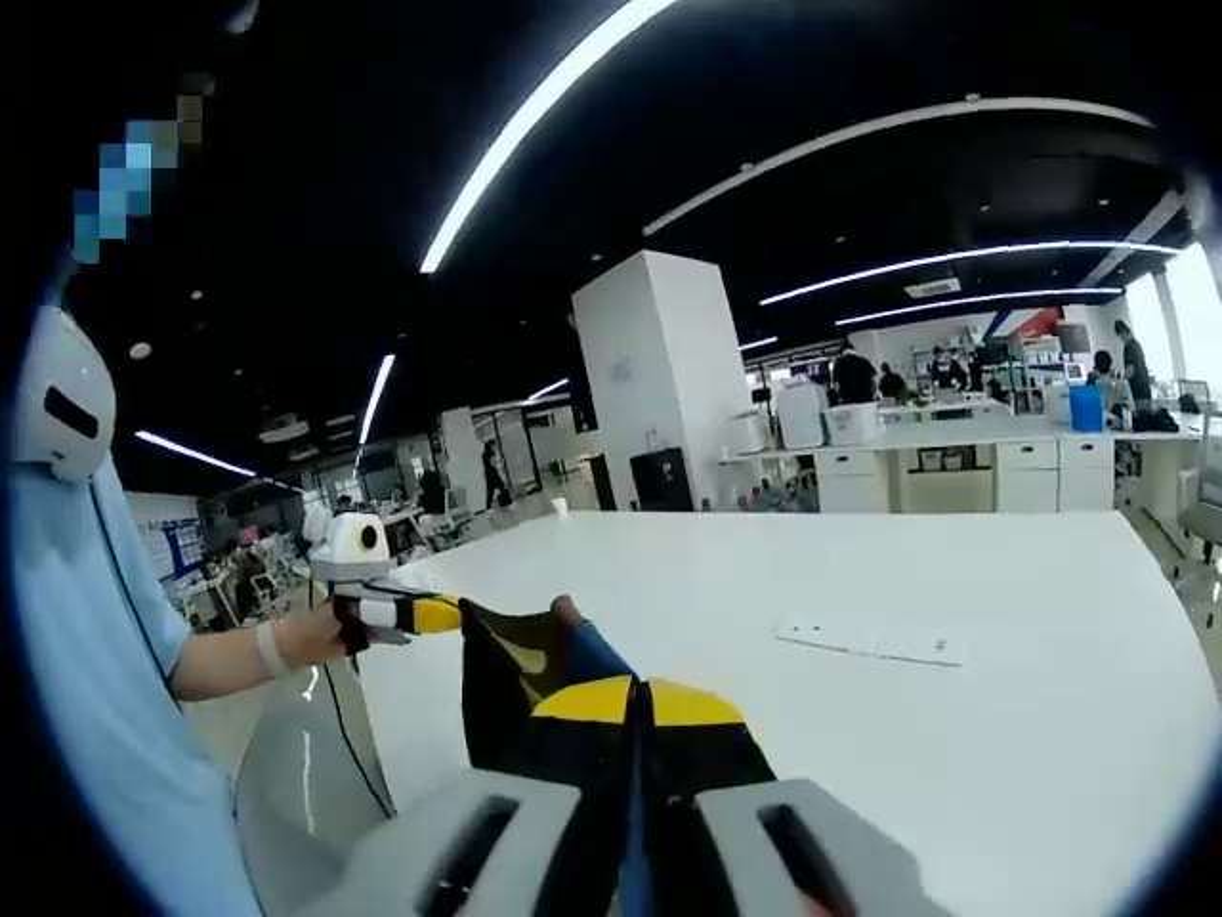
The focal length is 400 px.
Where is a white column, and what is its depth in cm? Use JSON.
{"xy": [659, 392], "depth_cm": 295.3}
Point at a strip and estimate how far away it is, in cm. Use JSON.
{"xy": [869, 642], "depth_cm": 46.4}
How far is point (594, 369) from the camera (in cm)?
339.5
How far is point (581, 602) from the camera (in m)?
0.85
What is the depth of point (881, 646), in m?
0.45
